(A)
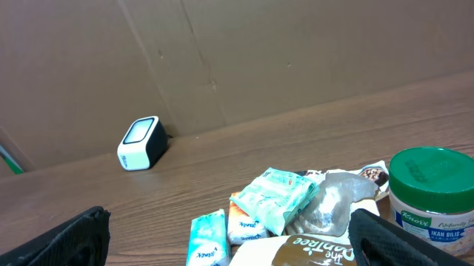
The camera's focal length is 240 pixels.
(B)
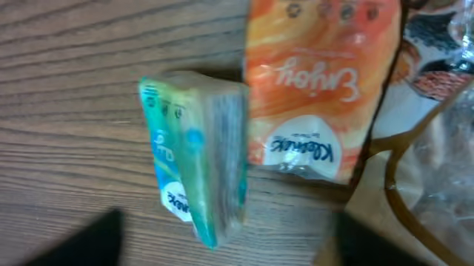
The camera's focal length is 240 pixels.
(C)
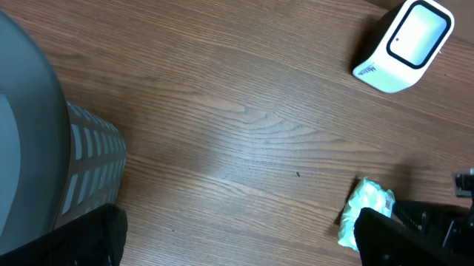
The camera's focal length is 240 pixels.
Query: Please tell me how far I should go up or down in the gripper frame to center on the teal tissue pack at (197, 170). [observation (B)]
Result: 1.8 centimeters up
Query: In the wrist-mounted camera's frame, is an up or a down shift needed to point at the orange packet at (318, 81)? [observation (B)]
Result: up
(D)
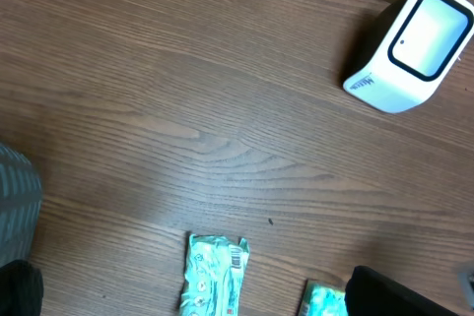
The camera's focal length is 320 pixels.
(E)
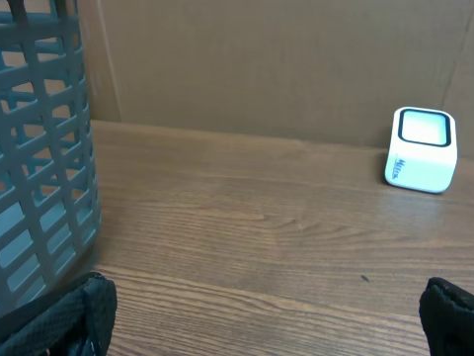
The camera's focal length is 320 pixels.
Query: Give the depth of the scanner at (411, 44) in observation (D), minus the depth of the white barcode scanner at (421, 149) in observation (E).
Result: -8.4 centimeters
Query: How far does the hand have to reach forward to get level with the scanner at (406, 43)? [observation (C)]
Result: 31.5 centimeters
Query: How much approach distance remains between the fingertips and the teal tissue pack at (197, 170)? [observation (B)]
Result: 0.9 centimeters
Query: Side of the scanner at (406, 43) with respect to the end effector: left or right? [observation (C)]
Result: right
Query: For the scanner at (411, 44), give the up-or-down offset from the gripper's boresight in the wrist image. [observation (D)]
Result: 4.0 centimeters up
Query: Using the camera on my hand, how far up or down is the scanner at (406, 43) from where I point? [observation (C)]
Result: 3.7 centimeters up
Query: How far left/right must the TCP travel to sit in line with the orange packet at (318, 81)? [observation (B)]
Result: 3.1 centimeters to the right
